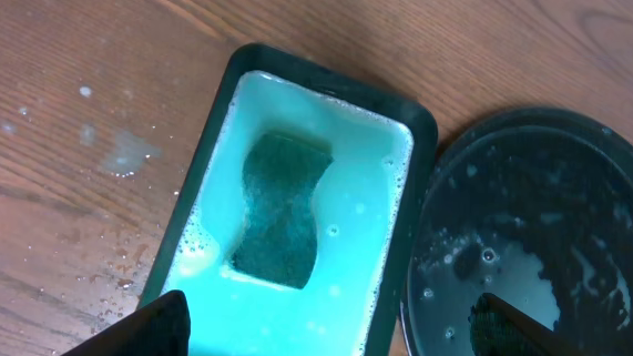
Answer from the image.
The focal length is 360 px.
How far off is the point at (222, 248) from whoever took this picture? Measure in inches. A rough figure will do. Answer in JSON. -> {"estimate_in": 11}
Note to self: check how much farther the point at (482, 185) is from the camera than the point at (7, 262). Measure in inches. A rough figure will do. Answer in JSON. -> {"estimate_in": 3}
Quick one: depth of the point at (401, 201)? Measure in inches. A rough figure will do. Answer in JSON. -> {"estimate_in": 13}
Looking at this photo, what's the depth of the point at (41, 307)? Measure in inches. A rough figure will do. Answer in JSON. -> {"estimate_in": 11}
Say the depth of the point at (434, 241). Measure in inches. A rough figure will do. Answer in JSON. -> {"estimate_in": 13}
